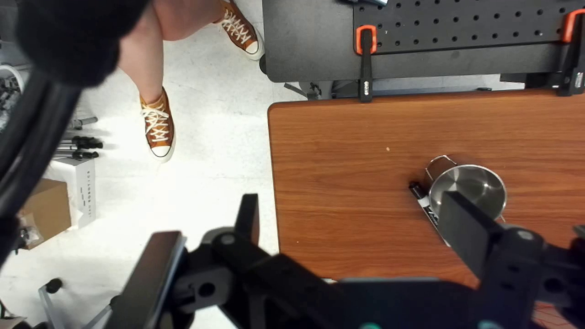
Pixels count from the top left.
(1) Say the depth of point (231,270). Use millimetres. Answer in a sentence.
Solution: The depth of point (231,270) is 104 millimeters.
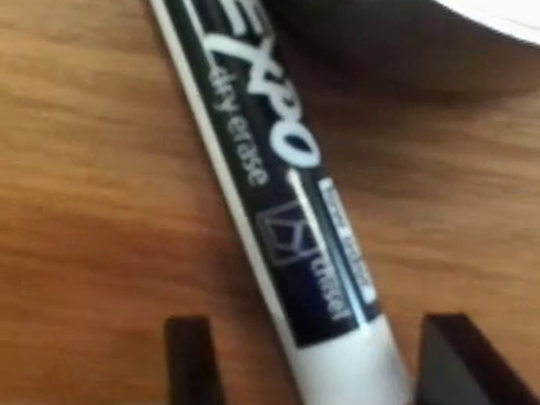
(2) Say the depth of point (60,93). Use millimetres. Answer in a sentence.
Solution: The depth of point (60,93) is 189 millimeters.
